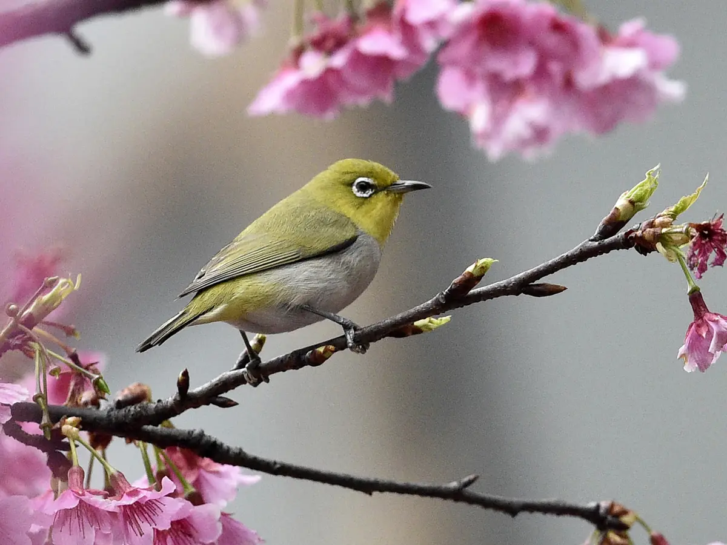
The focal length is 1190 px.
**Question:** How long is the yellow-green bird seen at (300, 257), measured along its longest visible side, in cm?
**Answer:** 11.7 cm.

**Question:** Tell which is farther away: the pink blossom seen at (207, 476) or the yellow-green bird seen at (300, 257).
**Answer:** The yellow-green bird.

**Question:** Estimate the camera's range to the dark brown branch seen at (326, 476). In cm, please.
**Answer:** 33.9 cm.

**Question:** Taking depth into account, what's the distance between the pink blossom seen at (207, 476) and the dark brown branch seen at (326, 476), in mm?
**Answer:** 44 mm.

